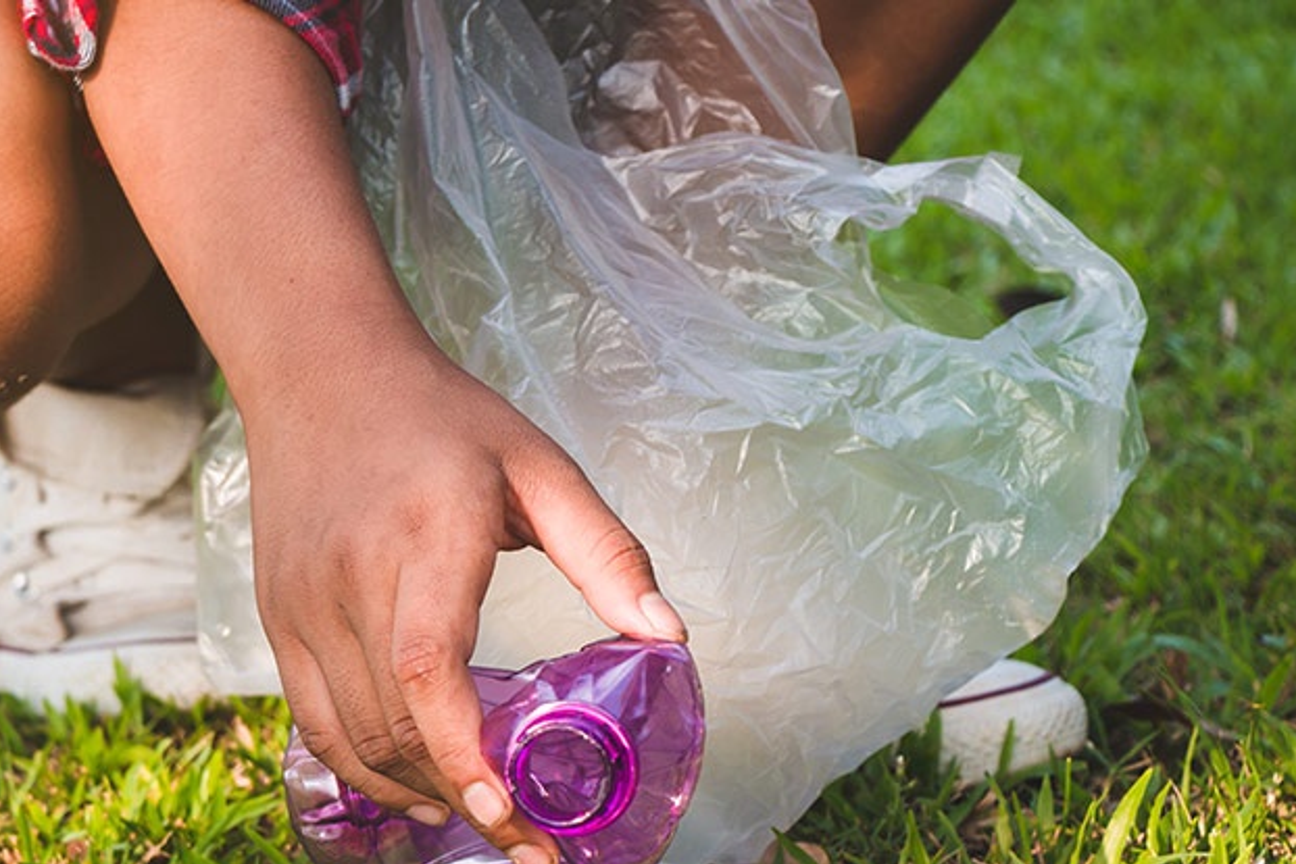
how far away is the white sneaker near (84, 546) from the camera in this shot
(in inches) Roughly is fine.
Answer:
Close to 43in.
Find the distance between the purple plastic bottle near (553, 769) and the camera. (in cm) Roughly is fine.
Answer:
It's 77cm away.
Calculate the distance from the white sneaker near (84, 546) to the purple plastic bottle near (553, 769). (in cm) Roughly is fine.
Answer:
Looks like 38cm.
